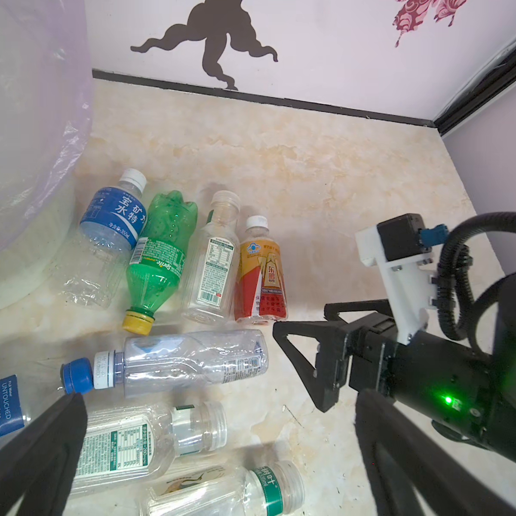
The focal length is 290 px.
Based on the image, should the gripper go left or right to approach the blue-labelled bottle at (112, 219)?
left

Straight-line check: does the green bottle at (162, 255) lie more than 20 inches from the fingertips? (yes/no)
No.

